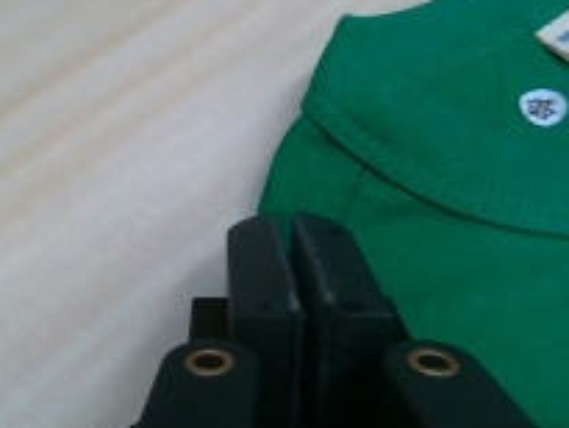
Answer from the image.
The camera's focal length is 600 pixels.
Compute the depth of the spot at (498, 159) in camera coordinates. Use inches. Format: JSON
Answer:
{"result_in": 4.4}
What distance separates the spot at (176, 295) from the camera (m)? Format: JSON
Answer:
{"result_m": 0.114}
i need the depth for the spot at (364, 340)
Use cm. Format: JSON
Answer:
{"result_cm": 7.4}
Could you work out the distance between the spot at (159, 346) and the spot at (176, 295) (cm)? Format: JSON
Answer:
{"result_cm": 1.0}
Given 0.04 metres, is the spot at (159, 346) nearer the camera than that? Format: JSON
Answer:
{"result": false}
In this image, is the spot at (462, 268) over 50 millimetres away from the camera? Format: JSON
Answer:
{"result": true}
